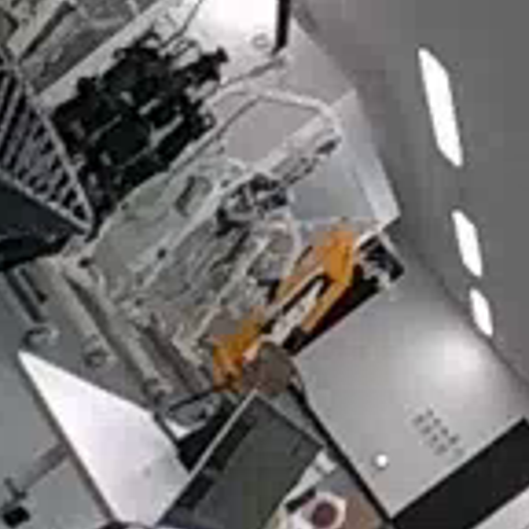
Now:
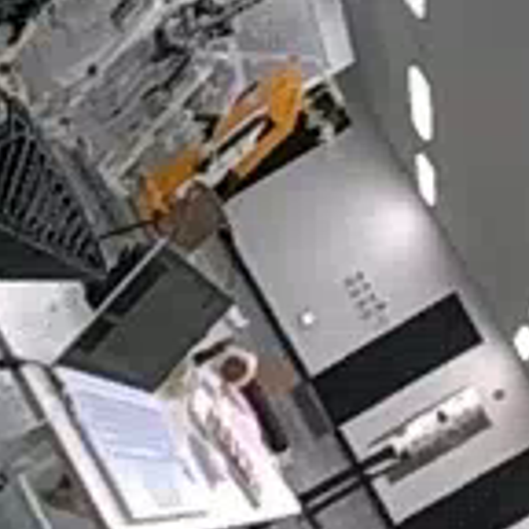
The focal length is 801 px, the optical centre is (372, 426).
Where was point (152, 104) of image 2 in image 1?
[217, 276]
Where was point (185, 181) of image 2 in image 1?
[253, 343]
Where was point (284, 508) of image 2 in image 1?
out of view
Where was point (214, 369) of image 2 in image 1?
[306, 516]
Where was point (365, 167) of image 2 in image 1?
[421, 308]
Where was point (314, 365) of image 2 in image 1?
[392, 506]
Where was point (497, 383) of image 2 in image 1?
out of view
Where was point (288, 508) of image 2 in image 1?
out of view
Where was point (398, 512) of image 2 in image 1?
out of view
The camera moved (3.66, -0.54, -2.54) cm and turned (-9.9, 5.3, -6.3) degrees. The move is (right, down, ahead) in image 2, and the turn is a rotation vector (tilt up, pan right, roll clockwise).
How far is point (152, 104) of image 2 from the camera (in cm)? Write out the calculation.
Match in image 1: (217, 276)
Lens distortion: small
Corrected for the turn = (217, 276) rotated by (9.9, -5.3, 6.3) degrees = (155, 99)
Disparity in y = 99 - 104 = -5 px, too small to triangulate
Depth: about 513.6 cm
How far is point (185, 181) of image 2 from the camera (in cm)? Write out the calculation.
Match in image 1: (253, 343)
Lens distortion: small
Corrected for the turn = (253, 343) rotated by (9.9, -5.3, 6.3) degrees = (189, 179)
Disparity in x = 189 - 185 = 4 px, too small to triangulate
Depth: about 655.6 cm
